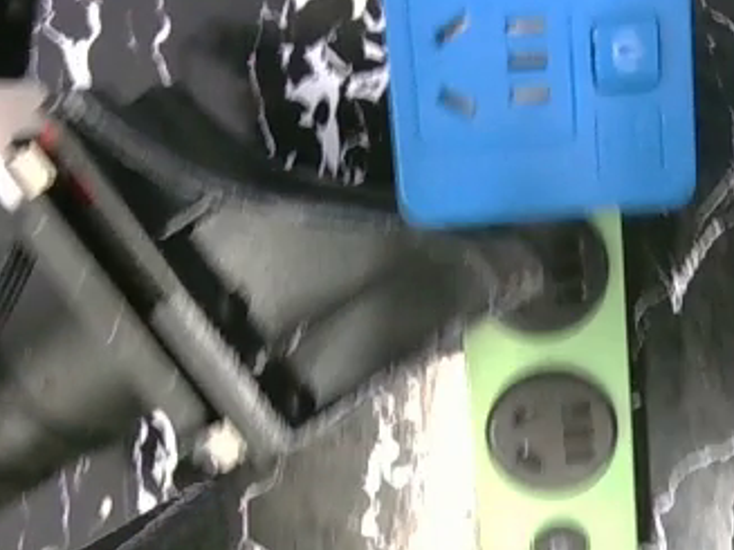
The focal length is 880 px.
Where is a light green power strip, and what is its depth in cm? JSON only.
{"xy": [553, 452], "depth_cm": 24.4}
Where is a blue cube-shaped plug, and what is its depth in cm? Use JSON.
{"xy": [537, 52], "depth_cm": 17.1}
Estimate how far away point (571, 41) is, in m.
0.17
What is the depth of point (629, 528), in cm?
25.1
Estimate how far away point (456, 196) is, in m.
0.18
